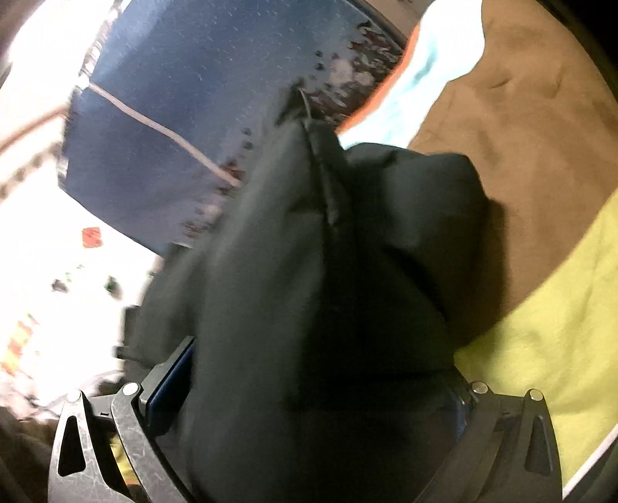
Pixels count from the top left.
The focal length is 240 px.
which farther the blue wall hanging at <185, 108> vs the surface at <410, 369> - The blue wall hanging at <185, 108>.
the surface at <109, 317> depth estimate - 173 centimeters.
the surface at <449, 139> depth from viewpoint - 12 centimeters.
the surface at <405, 109> depth value - 18 centimeters.
camera depth of the surface at <272, 68> - 55 centimeters.
the surface at <472, 101> ↔ the blue wall hanging at <185, 108> distance - 88 centimeters.
closest between the surface at <285, 385> and the surface at <472, 101> - The surface at <285, 385>.
